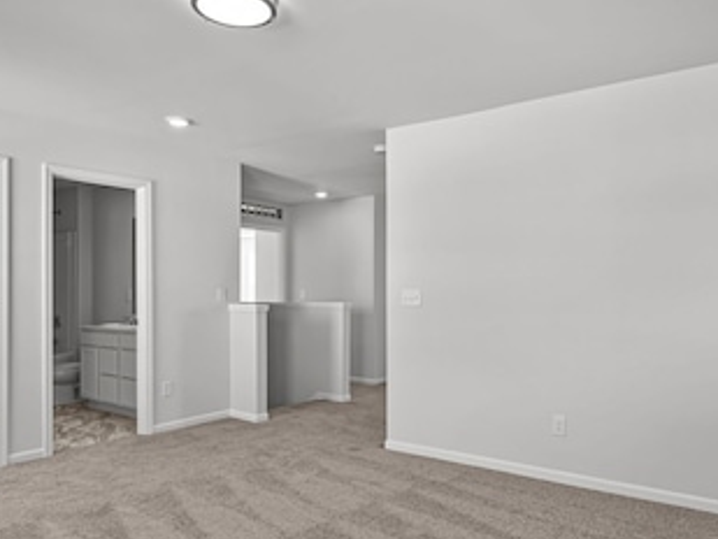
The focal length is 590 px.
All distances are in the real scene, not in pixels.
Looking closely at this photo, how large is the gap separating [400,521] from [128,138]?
3.73 meters

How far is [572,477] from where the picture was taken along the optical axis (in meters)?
3.66

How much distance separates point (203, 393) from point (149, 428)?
593 millimetres

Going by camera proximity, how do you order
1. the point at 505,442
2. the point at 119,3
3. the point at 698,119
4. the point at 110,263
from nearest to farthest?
the point at 119,3 → the point at 698,119 → the point at 505,442 → the point at 110,263

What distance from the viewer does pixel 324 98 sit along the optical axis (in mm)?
3992

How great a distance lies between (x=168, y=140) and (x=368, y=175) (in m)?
2.21

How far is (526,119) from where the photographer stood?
3981 mm

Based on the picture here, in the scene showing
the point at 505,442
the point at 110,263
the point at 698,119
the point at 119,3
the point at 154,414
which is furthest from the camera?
the point at 110,263

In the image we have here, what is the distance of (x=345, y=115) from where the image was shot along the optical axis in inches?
171

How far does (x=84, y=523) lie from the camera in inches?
124

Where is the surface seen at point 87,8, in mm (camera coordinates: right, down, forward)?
(-1208, -1167, 2777)

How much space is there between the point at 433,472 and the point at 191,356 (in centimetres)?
257

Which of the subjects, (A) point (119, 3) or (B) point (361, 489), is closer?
(A) point (119, 3)

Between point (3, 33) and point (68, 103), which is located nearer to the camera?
point (3, 33)

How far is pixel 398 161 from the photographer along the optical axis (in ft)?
15.2

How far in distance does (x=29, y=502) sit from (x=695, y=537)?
3.64 m

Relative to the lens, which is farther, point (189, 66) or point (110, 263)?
point (110, 263)

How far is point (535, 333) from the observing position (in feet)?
12.8

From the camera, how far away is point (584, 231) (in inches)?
145

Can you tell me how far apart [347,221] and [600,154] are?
15.7 ft

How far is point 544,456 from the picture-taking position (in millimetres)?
3803

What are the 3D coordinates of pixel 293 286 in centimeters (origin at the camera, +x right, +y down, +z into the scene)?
(-92, 27, 874)

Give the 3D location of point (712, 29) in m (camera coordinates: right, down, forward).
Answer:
(1.73, -1.17, 2.83)
